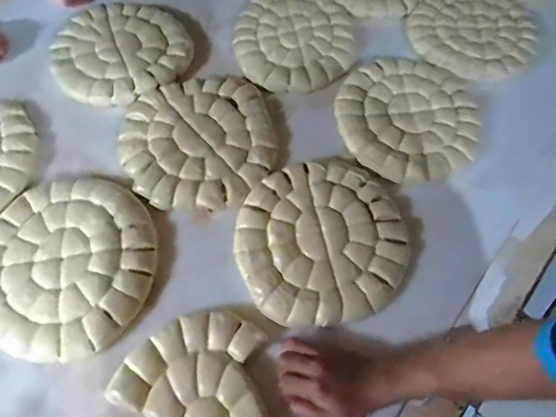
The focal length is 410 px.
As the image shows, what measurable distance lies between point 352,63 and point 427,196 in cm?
31.3

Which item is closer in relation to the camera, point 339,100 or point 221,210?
point 221,210

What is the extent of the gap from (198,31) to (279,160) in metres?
0.353

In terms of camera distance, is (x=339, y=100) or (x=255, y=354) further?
(x=339, y=100)

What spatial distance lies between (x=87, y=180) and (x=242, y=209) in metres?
0.261

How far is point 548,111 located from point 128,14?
107.6cm

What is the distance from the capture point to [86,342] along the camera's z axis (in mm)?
553

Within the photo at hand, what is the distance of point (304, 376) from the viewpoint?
0.521 meters

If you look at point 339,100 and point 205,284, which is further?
point 339,100

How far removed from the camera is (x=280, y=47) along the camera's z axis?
809 millimetres

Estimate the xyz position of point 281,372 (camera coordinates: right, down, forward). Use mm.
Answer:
(5, 213, 540)

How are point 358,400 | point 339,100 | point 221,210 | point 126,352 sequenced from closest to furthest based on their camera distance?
point 358,400
point 126,352
point 221,210
point 339,100

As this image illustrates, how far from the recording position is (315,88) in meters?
0.792

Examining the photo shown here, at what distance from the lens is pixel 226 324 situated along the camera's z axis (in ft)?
1.875

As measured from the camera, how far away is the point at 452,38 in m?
0.851

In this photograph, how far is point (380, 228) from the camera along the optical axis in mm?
645

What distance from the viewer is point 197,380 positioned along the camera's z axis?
53.9 centimetres

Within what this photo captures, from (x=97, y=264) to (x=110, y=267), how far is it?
2.0 cm

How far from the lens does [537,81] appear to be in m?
1.003

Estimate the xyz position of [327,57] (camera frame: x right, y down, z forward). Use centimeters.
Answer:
(9.8, -30.0, 81.4)

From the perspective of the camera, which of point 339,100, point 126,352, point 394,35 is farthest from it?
point 394,35

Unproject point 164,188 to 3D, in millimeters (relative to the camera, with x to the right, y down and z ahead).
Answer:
(-185, -33, 667)

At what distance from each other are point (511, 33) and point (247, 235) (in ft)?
2.397
